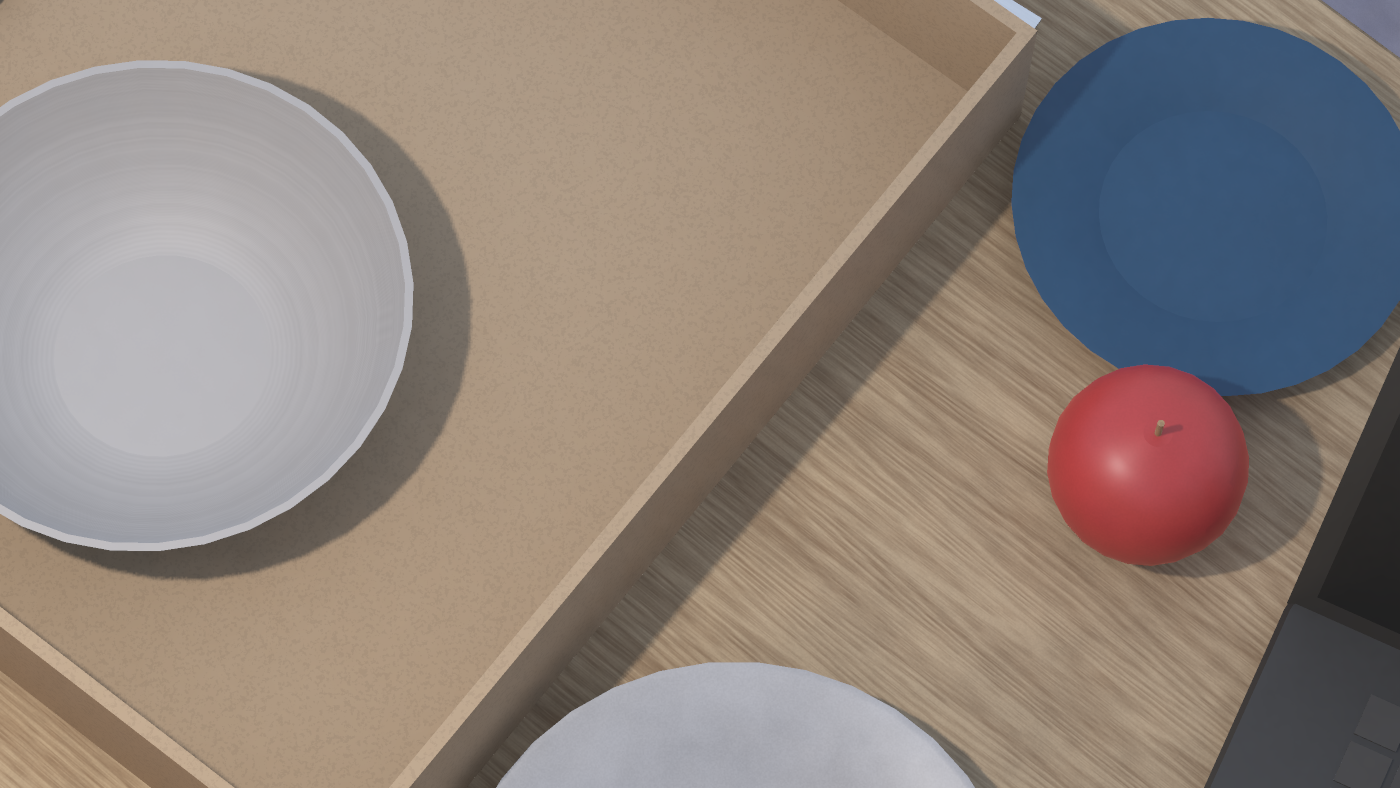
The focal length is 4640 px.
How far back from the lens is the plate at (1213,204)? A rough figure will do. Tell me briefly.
About 172 centimeters.
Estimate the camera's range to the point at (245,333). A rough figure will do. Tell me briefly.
It's 169 centimeters away.
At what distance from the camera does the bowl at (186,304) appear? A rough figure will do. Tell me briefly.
It's 170 centimeters away.
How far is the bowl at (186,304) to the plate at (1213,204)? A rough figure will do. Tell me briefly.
It's about 38 centimeters.
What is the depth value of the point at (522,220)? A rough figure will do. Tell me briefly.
172 centimeters.
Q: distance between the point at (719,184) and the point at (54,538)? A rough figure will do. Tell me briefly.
I get 28 centimeters.
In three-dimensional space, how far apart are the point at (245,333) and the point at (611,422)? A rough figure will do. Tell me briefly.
14 centimeters
